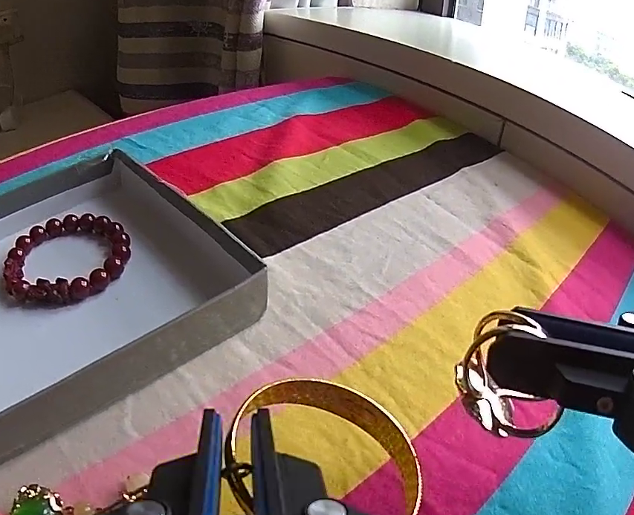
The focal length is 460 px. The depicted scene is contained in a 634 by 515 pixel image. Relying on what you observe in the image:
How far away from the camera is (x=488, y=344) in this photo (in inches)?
5.52

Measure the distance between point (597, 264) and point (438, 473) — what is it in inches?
9.00

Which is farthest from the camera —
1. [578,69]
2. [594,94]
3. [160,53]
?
[160,53]

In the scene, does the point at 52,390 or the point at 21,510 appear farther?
the point at 52,390

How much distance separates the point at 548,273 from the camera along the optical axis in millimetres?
283

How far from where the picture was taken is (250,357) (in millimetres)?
204

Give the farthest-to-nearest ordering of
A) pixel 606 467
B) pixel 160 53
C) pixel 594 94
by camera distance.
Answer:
pixel 160 53 > pixel 594 94 > pixel 606 467

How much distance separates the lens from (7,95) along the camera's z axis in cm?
82.2

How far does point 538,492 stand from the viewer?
0.536 ft

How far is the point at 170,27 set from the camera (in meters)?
0.716

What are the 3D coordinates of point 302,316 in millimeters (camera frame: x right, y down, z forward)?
(-7, 29, 229)

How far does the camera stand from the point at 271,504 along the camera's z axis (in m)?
0.078

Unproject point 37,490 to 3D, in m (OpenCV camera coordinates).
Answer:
(-0.094, 0.079, 0.121)

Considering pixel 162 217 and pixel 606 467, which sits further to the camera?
pixel 162 217

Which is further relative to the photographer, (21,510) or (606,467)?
(606,467)

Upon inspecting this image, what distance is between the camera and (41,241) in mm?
248

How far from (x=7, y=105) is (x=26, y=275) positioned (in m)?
0.876

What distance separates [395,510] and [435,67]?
45.2 centimetres

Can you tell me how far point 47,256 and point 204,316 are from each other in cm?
12.8

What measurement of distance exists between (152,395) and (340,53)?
51.7 cm

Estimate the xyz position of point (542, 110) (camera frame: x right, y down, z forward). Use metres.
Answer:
(0.224, -0.146, 0.395)

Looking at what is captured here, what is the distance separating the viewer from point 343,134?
0.414 m

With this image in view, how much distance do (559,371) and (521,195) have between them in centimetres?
28.4
